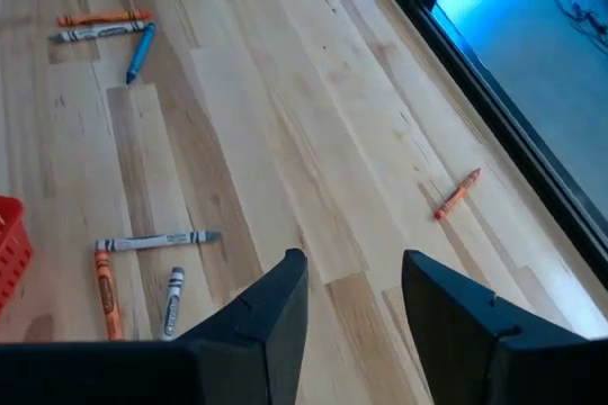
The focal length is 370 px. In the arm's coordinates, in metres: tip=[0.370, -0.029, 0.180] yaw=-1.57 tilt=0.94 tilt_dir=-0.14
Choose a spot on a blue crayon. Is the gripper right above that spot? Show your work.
Blue crayon: pixel (143, 48)
Going straight down, the gripper lands at: (291, 365)
Gap right in the picture ≈ -0.177 m
Gap up in the picture ≈ 0.296 m
Picture right, in the arm's axes = (cos(yaw), sin(yaw)) = (cos(-1.57), sin(-1.57)) = (0.001, -1.000)
Picture up, in the arm's axes = (-sin(yaw), cos(yaw)) = (1.000, 0.001)
Move = gap right × picture right + gap up × picture up = -0.177 × (0.001, -1.000) + 0.296 × (1.000, 0.001) = (0.296, 0.177) m
New position = tip + move = (0.370, -0.029) + (0.296, 0.177) = (0.666, 0.148) m
Length of the move = √(0.296² + 0.177²) = 0.345 m
Lined up (within 0.02 m)? 0.345 ≥ 0.02, so no
